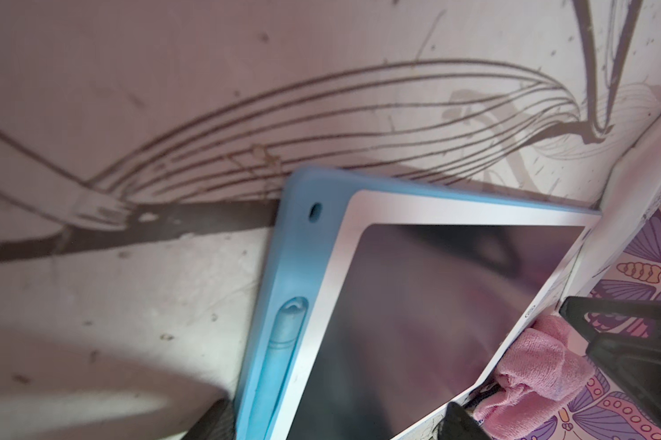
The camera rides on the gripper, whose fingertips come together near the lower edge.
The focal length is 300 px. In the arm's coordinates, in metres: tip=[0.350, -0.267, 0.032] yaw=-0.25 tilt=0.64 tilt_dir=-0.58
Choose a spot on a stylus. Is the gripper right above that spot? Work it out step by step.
Stylus: at (291, 314)
Going straight down, the gripper lands at: (314, 380)
Gap right in the image ~ -0.005 m
Gap up in the image ~ 0.036 m
Image right, in the arm's axes = (cos(yaw), sin(yaw)) = (cos(-0.25), sin(-0.25)) = (0.969, -0.247)
Image up, in the arm's axes = (-sin(yaw), cos(yaw)) = (0.247, 0.969)
Move = gap right * image right + gap up * image up = -0.005 * (0.969, -0.247) + 0.036 * (0.247, 0.969) = (0.004, 0.036) m
Target = tip + move = (0.350, -0.267) + (0.004, 0.036) = (0.354, -0.231) m
Distance to move = sqrt(0.004**2 + 0.036**2) = 0.036 m
Lined up (within 0.02 m)? 0.036 >= 0.02, so no
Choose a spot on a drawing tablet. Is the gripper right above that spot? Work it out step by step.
Drawing tablet: at (410, 275)
Going straight down, the gripper lands at: (314, 380)
Gap right in the image ~ 0.040 m
Gap up in the image ~ 0.027 m
Image right, in the arm's axes = (cos(yaw), sin(yaw)) = (cos(-0.25), sin(-0.25)) = (0.969, -0.247)
Image up, in the arm's axes = (-sin(yaw), cos(yaw)) = (0.247, 0.969)
Move = gap right * image right + gap up * image up = 0.040 * (0.969, -0.247) + 0.027 * (0.247, 0.969) = (0.045, 0.016) m
Target = tip + move = (0.350, -0.267) + (0.045, 0.016) = (0.395, -0.251) m
Distance to move = sqrt(0.045**2 + 0.016**2) = 0.048 m
Lined up (within 0.02 m)? 0.048 >= 0.02, so no
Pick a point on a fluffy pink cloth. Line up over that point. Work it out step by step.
Fluffy pink cloth: at (543, 375)
Going straight down, the gripper lands at: (314, 380)
Gap right in the image ~ 0.242 m
Gap up in the image ~ -0.186 m
Image right, in the arm's axes = (cos(yaw), sin(yaw)) = (cos(-0.25), sin(-0.25)) = (0.969, -0.247)
Image up, in the arm's axes = (-sin(yaw), cos(yaw)) = (0.247, 0.969)
Move = gap right * image right + gap up * image up = 0.242 * (0.969, -0.247) + (-0.186) * (0.247, 0.969) = (0.189, -0.240) m
Target = tip + move = (0.350, -0.267) + (0.189, -0.240) = (0.539, -0.507) m
Distance to move = sqrt(0.189**2 + (-0.240)**2) = 0.305 m
Lined up to begin with (within 0.02 m)? 0.305 >= 0.02, so no
